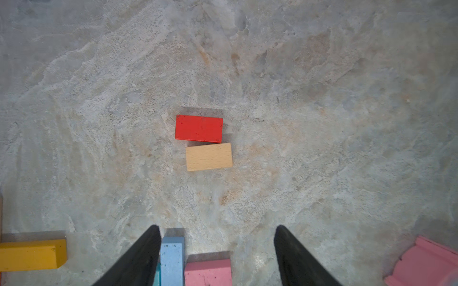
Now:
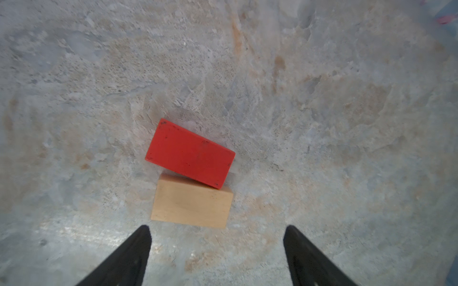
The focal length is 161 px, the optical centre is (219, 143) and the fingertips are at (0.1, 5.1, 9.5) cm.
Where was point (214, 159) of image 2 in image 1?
[211, 126]
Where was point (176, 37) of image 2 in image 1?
[173, 72]
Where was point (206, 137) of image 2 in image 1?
[203, 116]
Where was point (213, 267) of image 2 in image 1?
[238, 199]
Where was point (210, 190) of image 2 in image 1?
[215, 145]
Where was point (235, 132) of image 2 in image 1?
[222, 108]
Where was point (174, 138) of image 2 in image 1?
[186, 122]
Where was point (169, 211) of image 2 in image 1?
[196, 163]
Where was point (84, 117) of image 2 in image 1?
[142, 130]
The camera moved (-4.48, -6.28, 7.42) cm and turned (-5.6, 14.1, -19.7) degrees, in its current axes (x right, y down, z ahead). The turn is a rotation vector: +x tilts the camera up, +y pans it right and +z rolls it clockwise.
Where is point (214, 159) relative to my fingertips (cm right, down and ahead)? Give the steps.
Match in image 1: (211, 126)
Lens distortion: small
With the camera's turn undone = (211, 126) rotated by (5.6, -14.1, 19.7) degrees = (180, 100)
Shift in y = 100 - 159 = -59 px
Pixels from centre = 100 - 143 = -43 px
Depth = (focal length * move down - pixels from centre * move ahead) / shift = (161 * (-6.28) - (-43) * 7.42) / (-59) = (-1011.08 - (-319.06)) / (-59) = -692.02 / (-59) = 11.7 cm
Right of the camera = (x - centre x) * depth / focal length = (214 - 219) * 11.7 / 161 = -0.4 cm
Down from the camera = (y - centre y) * depth / focal length = (159 - 143) * 11.7 / 161 = 1.2 cm
Offset = (right, down, depth) - fingertips = (-0.4, 1.2, 11.7) - (0.1, 5.1, 9.5) = (-0.5, -3.9, 2.2) cm
Between the fingers? no
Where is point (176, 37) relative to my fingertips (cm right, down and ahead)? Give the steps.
Match in image 1: (173, 72)
Lens distortion: small, but non-square pixels can throw off triangulation
Estimated depth: about 12.1 cm
Right of the camera: about -3.2 cm
Down from the camera: about -7.5 cm
Offset = (right, down, depth) - fingertips = (-3.2, -7.5, 12.1) - (0.1, 5.1, 9.5) = (-3.3, -12.6, 2.6) cm
Between the fingers? no
